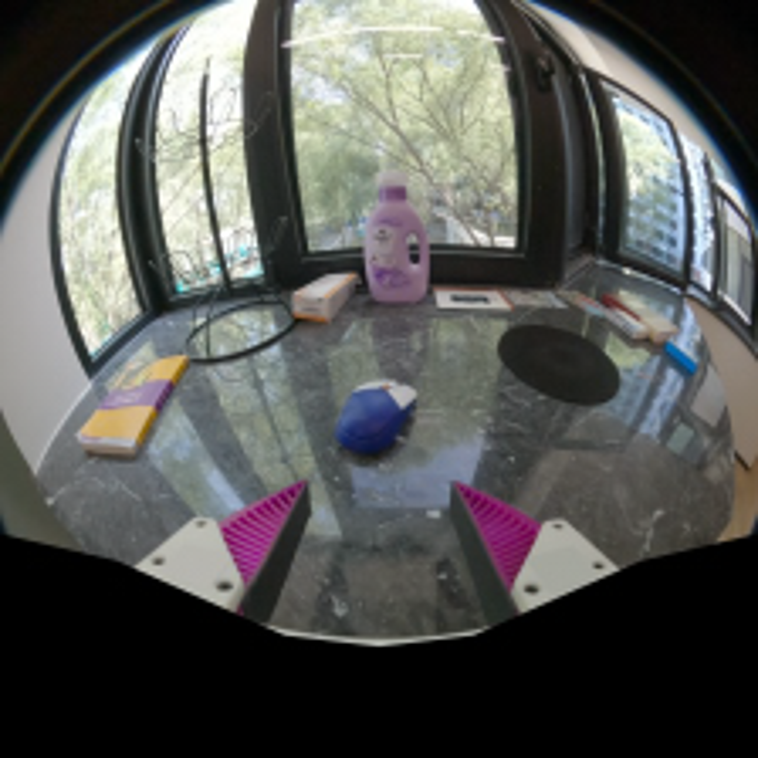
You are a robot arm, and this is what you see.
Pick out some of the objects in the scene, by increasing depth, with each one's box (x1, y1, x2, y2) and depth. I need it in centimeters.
1. blue computer mouse: [335, 379, 416, 453], 28.4 cm
2. black round mat: [497, 325, 619, 406], 39.3 cm
3. white and orange box: [291, 274, 359, 321], 52.0 cm
4. purple detergent bottle: [365, 169, 430, 301], 55.7 cm
5. white card: [433, 288, 511, 311], 59.4 cm

